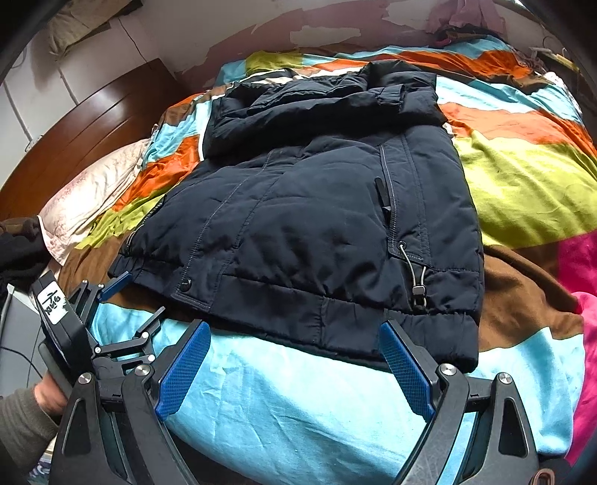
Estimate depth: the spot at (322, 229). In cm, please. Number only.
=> 19.4
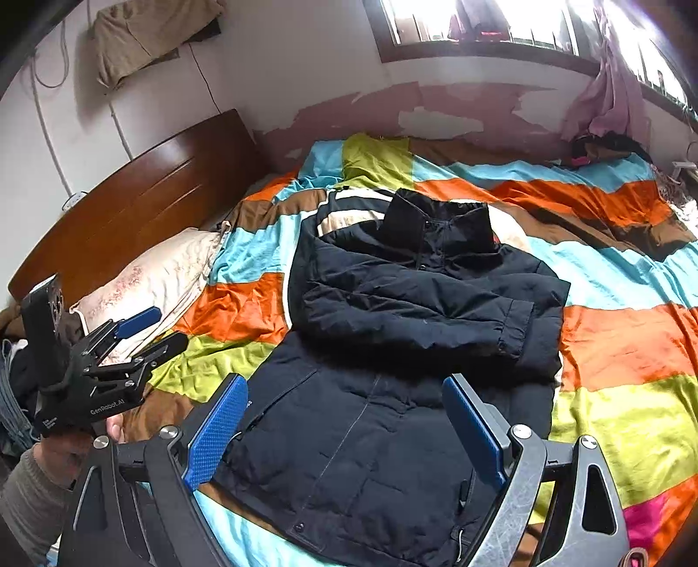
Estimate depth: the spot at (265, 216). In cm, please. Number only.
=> 86.1
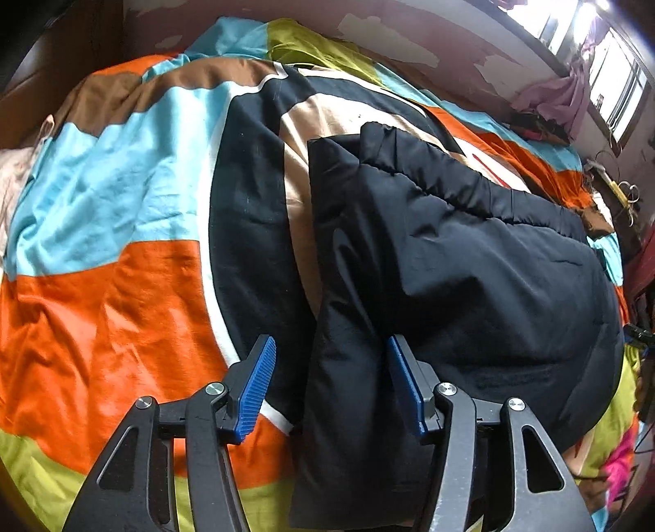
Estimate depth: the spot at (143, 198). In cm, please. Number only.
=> 16.6
